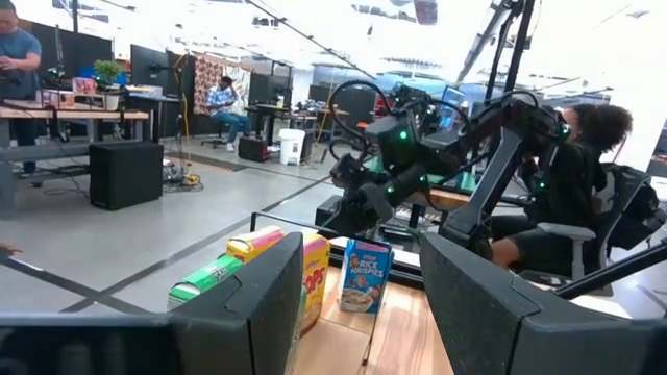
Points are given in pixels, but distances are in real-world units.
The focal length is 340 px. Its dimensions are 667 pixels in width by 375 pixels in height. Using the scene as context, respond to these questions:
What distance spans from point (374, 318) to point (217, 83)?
17.594 ft

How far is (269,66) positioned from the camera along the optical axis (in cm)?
553.3

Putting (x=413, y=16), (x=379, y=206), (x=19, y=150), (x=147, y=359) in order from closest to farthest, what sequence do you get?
(x=147, y=359), (x=379, y=206), (x=19, y=150), (x=413, y=16)

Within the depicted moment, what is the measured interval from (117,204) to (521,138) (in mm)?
3404

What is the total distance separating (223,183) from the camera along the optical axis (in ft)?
14.602

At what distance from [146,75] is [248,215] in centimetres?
214.5

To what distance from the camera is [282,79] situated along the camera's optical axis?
5534mm

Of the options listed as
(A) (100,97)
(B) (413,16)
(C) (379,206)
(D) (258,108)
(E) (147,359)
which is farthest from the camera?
(D) (258,108)

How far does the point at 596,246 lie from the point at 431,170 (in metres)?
1.665

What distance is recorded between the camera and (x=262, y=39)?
5.441 m

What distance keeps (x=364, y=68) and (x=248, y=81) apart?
1.870 metres

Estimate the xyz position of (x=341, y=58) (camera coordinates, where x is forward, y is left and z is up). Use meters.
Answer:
(5.228, -0.088, 2.036)

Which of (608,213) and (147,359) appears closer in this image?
(147,359)

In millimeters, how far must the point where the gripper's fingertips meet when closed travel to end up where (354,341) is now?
391

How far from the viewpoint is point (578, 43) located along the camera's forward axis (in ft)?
13.591

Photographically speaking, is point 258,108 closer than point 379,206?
No

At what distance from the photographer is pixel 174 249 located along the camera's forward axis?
251.3cm

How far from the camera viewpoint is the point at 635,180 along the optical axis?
1.654 m

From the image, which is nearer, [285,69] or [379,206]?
[379,206]

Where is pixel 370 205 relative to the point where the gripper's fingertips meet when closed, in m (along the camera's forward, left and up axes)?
(0.387, -0.041, -0.004)

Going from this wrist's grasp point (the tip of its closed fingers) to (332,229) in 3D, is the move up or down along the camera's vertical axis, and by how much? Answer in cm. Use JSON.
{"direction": "down", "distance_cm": 4.2}

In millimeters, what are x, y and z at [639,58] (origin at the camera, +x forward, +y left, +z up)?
(3875, -3523, 1522)

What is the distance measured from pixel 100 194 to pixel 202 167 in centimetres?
194.2

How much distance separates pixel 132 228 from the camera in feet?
9.035

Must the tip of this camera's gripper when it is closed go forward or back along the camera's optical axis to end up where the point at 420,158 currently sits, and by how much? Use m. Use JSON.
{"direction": "forward", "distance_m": 0.428}

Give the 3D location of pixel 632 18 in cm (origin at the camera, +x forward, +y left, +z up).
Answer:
(383.8, -340.2, 197.2)

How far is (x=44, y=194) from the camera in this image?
3223 mm
